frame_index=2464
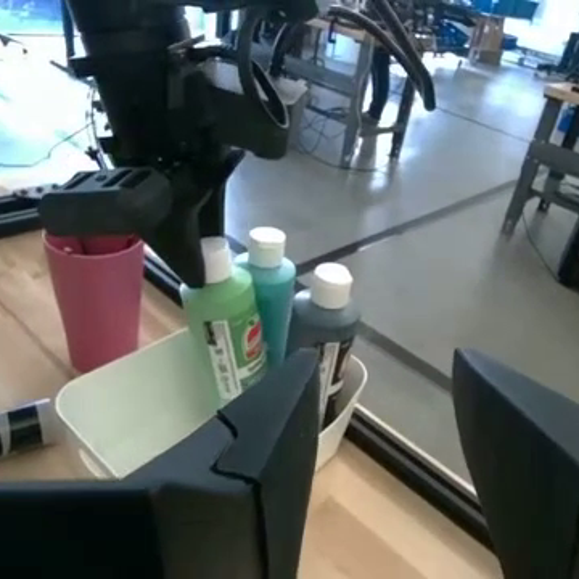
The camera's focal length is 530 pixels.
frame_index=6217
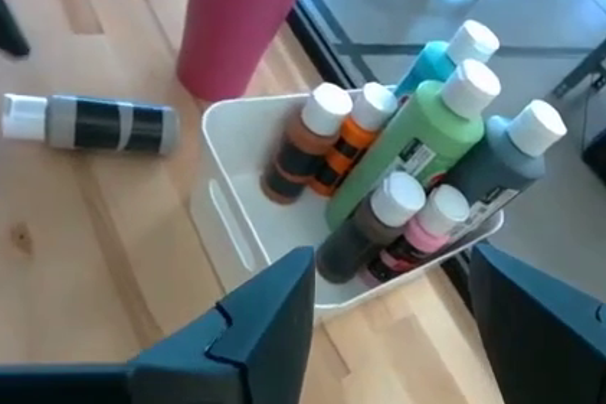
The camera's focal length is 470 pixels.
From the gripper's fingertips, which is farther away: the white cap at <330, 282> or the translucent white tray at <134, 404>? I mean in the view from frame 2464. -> the translucent white tray
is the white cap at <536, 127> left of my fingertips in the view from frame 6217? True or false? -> false
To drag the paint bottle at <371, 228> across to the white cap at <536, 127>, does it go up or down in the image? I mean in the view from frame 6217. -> up
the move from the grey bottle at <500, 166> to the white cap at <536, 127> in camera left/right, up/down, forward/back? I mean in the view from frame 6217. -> right: 0.7 inches, then up: 0.9 inches, then back: 0.4 inches
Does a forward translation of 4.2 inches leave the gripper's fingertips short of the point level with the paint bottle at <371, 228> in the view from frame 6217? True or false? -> true
